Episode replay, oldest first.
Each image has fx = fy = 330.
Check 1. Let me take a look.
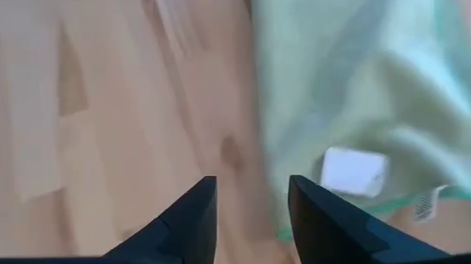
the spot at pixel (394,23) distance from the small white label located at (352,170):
0.154 m
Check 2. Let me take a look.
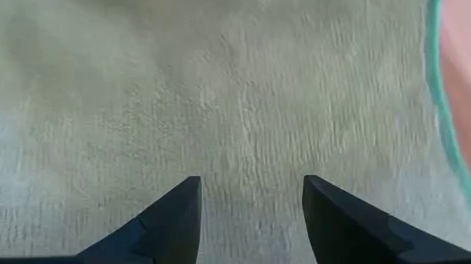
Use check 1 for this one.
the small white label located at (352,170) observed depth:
0.268 m
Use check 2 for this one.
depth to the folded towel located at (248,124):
0.144 m
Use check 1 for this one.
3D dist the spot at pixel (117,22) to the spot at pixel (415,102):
0.304 m
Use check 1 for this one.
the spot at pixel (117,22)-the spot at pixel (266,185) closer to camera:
the spot at pixel (266,185)
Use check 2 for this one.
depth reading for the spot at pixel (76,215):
0.134 m
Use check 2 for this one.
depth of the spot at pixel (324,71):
0.152 m
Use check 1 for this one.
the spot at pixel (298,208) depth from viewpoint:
0.093 m
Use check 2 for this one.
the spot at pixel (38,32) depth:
0.145 m
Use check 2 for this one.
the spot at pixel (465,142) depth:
0.151 m
